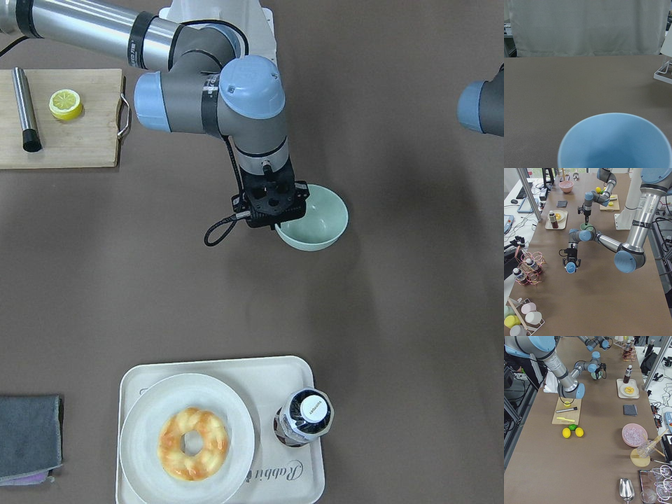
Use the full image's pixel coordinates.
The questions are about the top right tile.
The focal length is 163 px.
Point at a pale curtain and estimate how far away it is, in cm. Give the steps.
Pixel: (588, 28)
Edge pixels: (511, 28), (665, 28)
Size in the image = 665 - 511 = 154 px
Physical size ≈ 104.2 cm
Depth = focal length * physical size / size in the image = 163 * 104.2 / 154 = 110.3 cm
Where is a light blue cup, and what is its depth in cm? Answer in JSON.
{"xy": [615, 140], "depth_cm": 17.6}
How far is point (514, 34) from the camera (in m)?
1.10
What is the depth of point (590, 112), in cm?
35.0
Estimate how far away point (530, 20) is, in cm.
106.0
